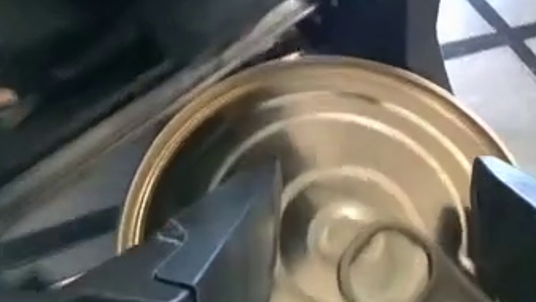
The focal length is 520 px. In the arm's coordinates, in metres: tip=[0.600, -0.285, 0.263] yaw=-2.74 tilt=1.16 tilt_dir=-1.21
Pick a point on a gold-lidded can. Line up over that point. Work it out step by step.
Gold-lidded can: pixel (312, 123)
Going straight down, the gripper lands at: (387, 200)
Error right in the picture ≈ -0.017 m
Error up in the picture ≈ 0.016 m
Picture right, in the arm's axes = (cos(yaw), sin(yaw)) = (cos(-2.74), sin(-2.74)) = (-0.920, -0.391)
Picture up, in the arm's axes = (-sin(yaw), cos(yaw)) = (0.391, -0.920)
Move = error right · picture right + error up · picture up = -0.017 · (-0.920, -0.391) + 0.016 · (0.391, -0.920) = (0.022, -0.008) m
Goal = tip + move = (0.600, -0.285) + (0.022, -0.008) = (0.622, -0.293) m
Length of the move = √(0.022² + (-0.008)²) = 0.023 m
Already lined up (within 0.02 m)? 0.023 ≥ 0.02, so no
